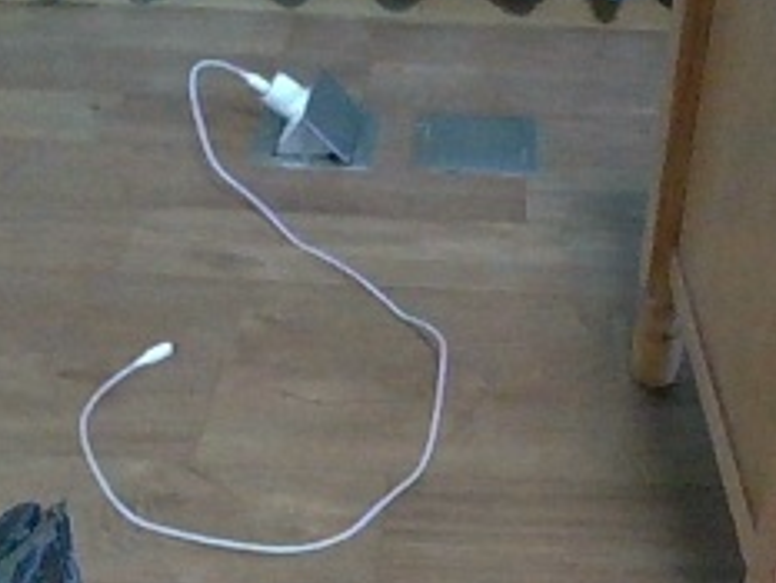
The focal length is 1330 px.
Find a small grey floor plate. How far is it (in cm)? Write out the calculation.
Location: (454, 141)
Opposite edges: (414, 141), (537, 147)
Size in the image = sqrt((537 - 414)^2 + (147 - 141)^2) = 123 px
Actual size ≈ 12.3 cm
Depth = focal length * actual size / size in the image = 1330 * 12.3 / 123 = 133.0 cm
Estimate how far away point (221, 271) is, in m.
1.123
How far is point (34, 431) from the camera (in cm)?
94.6
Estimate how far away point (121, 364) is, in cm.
101.4
